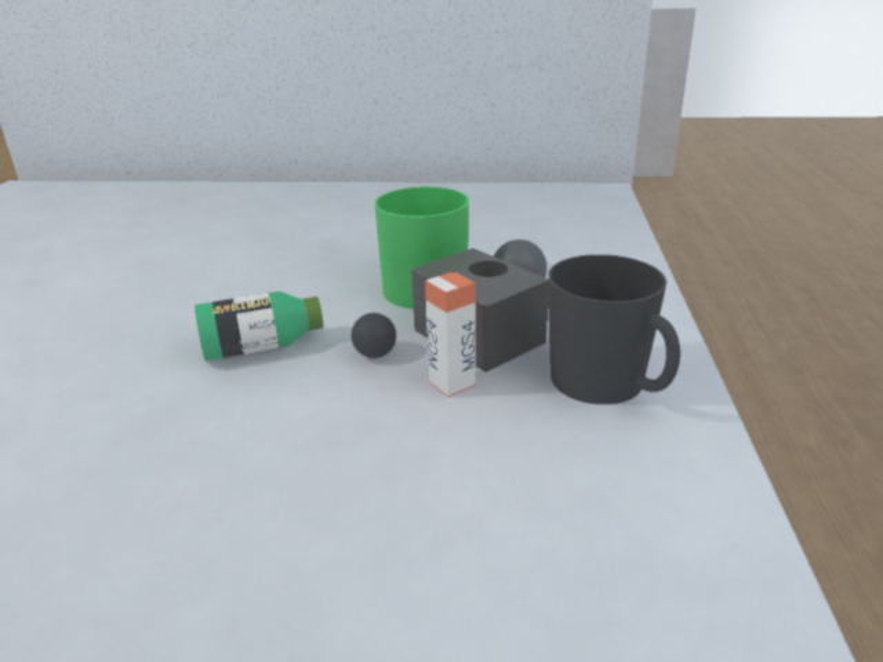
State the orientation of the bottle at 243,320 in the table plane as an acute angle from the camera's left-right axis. About 19 degrees
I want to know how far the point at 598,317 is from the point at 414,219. About 21.8 cm
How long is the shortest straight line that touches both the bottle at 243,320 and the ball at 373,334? About 3.2 cm
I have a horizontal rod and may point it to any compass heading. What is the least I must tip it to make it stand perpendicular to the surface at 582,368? About 5 degrees
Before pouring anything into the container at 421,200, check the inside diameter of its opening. About 8.7 cm
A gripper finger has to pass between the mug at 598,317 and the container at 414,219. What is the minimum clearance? About 13.7 cm
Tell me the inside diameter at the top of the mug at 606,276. About 8.3 cm
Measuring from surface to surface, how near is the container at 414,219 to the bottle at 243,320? About 8.1 cm
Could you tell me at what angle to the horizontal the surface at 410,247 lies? About 89 degrees
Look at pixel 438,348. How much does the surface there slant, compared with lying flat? About 90 degrees
